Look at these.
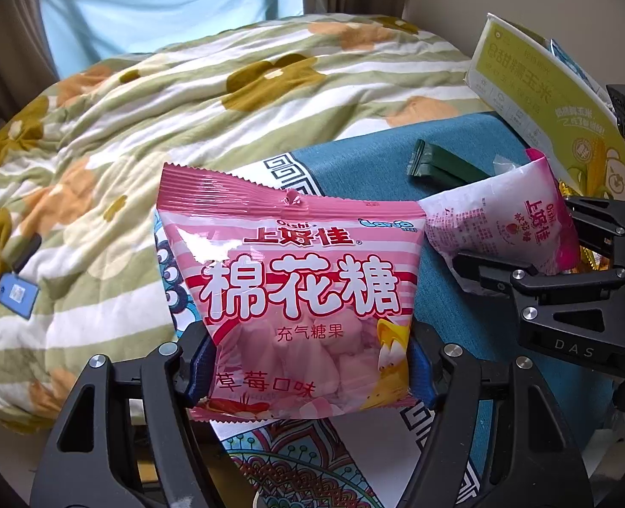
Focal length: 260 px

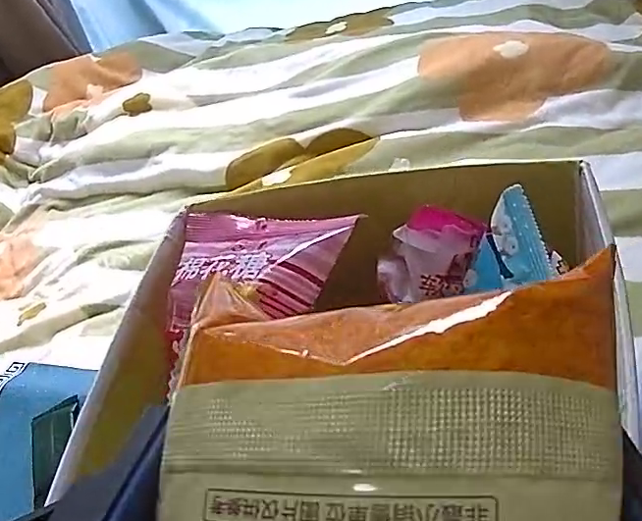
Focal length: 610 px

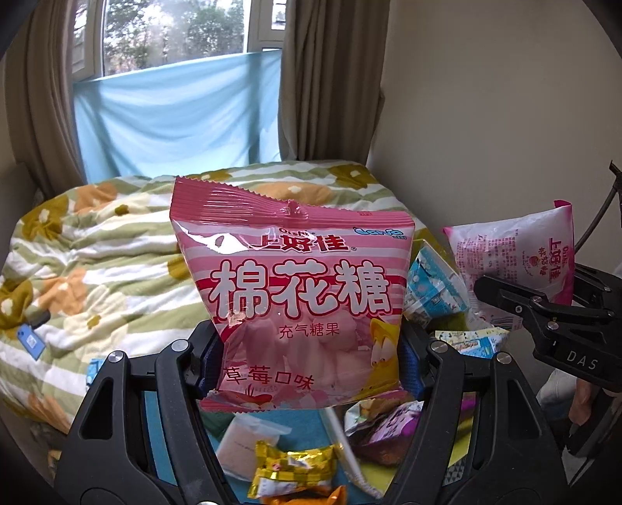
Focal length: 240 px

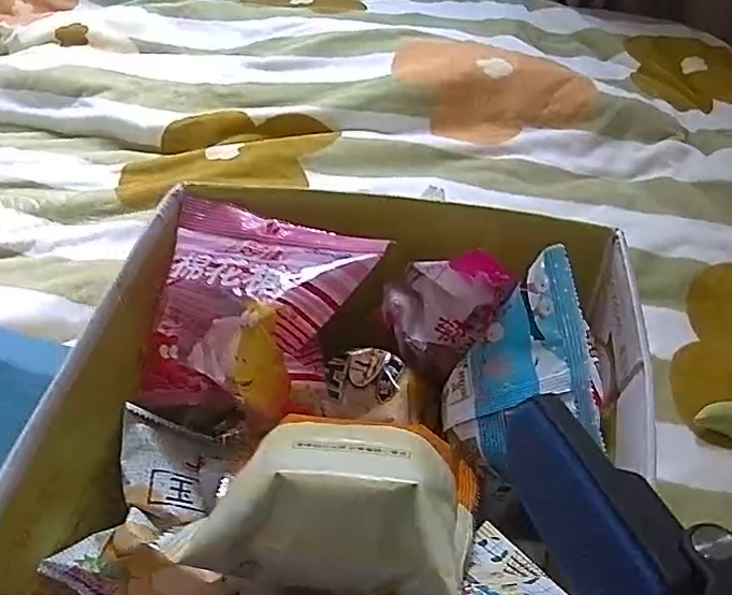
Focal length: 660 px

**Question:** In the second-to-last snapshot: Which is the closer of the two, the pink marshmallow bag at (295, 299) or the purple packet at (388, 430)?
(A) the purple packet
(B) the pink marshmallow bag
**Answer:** (B) the pink marshmallow bag

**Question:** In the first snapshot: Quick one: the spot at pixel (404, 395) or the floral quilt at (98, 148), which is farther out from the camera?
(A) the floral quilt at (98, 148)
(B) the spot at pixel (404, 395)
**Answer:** (A) the floral quilt at (98, 148)

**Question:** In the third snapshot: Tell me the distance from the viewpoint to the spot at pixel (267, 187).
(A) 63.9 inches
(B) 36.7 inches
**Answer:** (B) 36.7 inches

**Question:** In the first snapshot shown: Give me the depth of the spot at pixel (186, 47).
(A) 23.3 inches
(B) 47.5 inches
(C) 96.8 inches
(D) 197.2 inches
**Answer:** (A) 23.3 inches

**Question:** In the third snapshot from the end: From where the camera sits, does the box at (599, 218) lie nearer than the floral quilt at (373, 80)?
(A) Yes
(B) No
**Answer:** (A) Yes

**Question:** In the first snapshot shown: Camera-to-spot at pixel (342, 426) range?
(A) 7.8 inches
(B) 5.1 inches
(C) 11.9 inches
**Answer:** (B) 5.1 inches

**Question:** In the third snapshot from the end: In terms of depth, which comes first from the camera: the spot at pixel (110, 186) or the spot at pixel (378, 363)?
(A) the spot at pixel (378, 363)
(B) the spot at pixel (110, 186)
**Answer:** (A) the spot at pixel (378, 363)

